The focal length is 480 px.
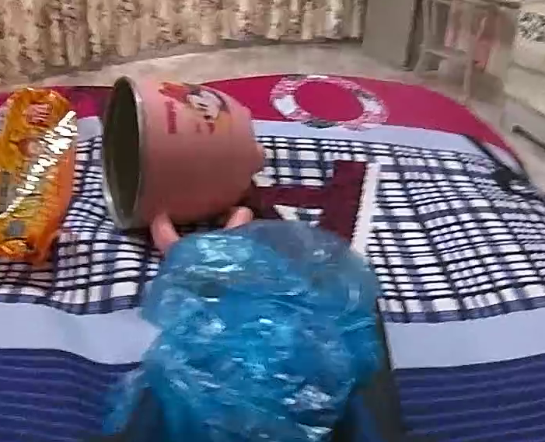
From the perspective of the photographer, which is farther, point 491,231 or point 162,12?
point 162,12

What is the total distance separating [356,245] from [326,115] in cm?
12.9

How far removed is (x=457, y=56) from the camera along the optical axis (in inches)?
90.32

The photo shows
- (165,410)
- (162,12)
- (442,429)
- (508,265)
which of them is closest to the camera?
(165,410)

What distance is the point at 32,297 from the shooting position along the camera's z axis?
8.02 inches

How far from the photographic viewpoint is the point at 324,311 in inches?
4.95

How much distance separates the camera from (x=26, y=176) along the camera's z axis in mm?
246

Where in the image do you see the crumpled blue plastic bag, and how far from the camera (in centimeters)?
(252, 360), 11.3 centimeters

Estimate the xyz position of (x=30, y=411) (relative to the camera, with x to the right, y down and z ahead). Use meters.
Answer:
(-0.091, 0.070, 0.154)

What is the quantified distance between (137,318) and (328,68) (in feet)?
7.63

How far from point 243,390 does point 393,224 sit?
17.5cm

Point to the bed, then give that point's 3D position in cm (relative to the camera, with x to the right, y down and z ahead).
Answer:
(485, 384), at (8.8, 6.4, 17.4)

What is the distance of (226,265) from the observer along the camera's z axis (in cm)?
13.2

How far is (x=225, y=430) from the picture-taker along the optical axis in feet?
0.35

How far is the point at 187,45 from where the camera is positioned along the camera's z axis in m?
2.42

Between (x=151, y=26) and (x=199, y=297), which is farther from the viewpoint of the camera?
(x=151, y=26)

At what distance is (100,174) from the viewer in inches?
11.00

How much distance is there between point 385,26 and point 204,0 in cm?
101.1

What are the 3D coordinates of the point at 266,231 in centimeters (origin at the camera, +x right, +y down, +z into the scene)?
(-0.2, 0.3, 14.6)
